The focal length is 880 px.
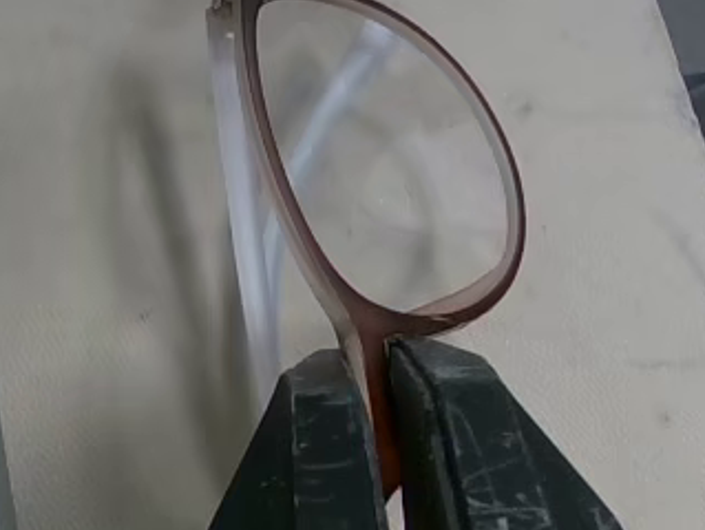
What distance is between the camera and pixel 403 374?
0.289 ft

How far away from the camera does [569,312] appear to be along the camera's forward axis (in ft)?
0.465

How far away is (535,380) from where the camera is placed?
0.137m

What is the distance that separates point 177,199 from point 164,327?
22 mm

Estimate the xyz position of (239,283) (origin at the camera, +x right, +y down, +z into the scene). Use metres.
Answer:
(-0.018, 0.003, 0.136)

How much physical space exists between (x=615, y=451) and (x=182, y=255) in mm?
73

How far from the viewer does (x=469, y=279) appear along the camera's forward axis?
0.454 ft

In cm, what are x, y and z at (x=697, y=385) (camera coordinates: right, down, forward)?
(5.3, 1.9, 14.0)

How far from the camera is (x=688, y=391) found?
14.0 cm

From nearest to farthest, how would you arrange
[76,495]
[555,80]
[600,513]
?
[600,513], [76,495], [555,80]

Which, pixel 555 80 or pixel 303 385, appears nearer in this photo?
pixel 303 385

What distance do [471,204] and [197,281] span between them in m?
0.047

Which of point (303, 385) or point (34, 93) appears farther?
point (34, 93)

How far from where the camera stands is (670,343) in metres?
0.142

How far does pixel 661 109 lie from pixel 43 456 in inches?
4.68

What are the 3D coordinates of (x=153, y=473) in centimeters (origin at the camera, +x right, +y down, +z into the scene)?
(-2.9, 3.0, 12.3)

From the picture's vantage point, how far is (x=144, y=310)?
0.132 m

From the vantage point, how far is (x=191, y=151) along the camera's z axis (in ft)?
0.466

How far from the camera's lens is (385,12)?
0.489ft

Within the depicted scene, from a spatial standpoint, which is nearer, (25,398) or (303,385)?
(303,385)

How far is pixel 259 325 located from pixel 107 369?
2.4cm

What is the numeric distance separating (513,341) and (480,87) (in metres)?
0.046

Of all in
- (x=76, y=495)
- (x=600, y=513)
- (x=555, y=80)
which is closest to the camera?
(x=600, y=513)
